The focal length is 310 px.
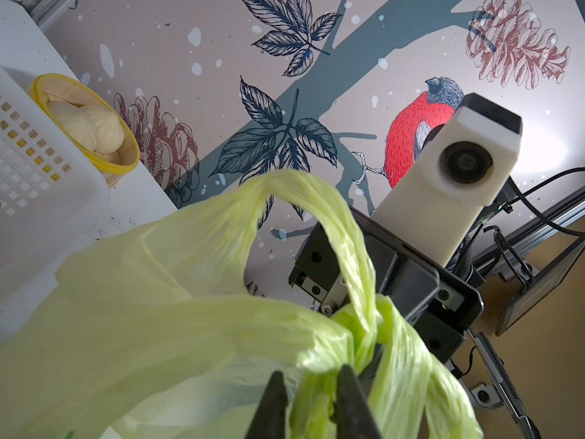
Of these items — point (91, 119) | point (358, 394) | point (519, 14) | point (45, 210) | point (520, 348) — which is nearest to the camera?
point (358, 394)

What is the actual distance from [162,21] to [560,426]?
4.806ft

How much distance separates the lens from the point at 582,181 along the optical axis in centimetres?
69.4

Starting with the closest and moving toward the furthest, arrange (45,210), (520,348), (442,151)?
(442,151)
(45,210)
(520,348)

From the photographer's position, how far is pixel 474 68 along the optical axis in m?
0.648

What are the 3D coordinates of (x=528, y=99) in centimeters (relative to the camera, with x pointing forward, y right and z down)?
(65.6, 53.2, -25.4)

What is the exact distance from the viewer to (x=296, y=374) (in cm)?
9.2

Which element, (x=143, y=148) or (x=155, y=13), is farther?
(x=143, y=148)

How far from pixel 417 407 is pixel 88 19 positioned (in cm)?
88.1

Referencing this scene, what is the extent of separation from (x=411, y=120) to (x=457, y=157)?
24.22 inches

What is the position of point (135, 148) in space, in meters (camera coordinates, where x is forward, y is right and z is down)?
(0.550, -0.274, -0.118)

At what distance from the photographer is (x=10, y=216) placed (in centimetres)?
33.8

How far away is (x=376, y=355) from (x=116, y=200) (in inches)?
21.31

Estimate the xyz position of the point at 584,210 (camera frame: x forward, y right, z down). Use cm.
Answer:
(68.6, 68.3, -2.0)

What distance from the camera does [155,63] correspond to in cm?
68.9

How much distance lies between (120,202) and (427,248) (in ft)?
1.705

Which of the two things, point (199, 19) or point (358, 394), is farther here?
point (199, 19)

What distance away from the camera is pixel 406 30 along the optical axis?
0.637 meters

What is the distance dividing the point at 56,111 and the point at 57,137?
0.394 feet

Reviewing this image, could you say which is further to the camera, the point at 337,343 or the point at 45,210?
the point at 45,210

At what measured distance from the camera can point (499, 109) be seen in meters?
0.139

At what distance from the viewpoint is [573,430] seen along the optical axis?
89.5 centimetres

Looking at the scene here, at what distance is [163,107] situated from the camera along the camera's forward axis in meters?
0.713
